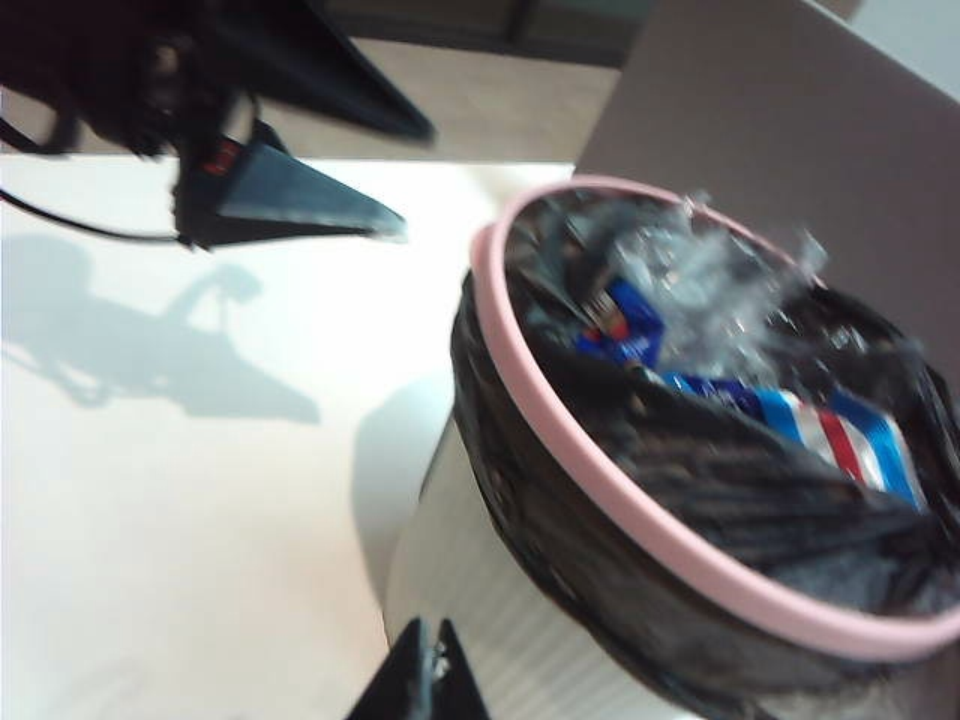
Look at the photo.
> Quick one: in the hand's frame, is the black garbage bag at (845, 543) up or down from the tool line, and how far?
Go 9.3 cm down.
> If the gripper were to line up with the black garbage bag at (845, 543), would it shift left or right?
It's right for the black garbage bag at (845, 543).
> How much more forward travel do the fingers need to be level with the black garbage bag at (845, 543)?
That'd be 10.6 cm.
